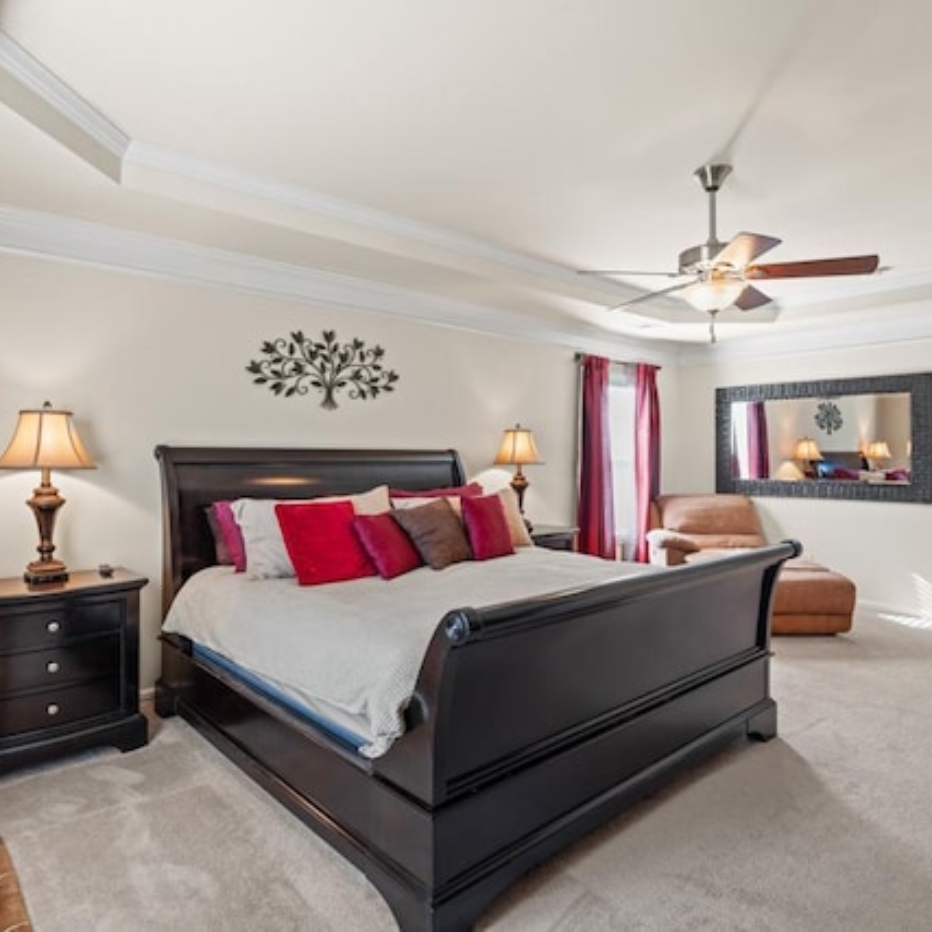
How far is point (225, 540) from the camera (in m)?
3.48
